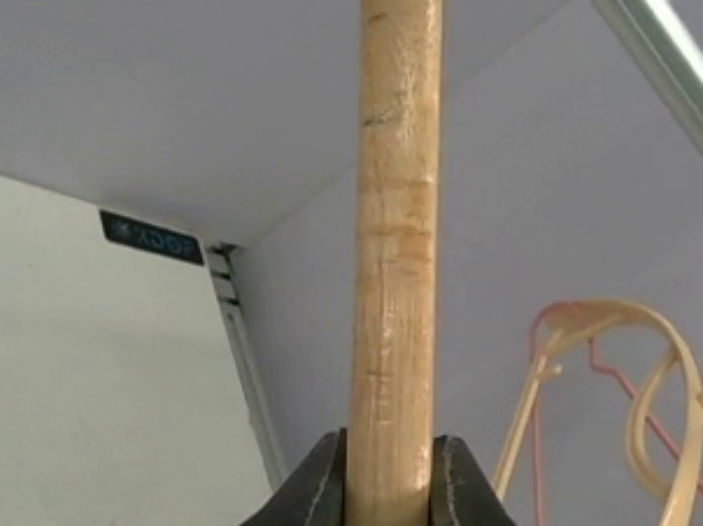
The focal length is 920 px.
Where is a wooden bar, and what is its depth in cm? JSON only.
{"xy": [387, 203], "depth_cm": 12.3}
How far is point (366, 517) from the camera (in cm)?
11.6
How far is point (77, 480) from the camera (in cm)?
62.8
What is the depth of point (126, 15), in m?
0.626
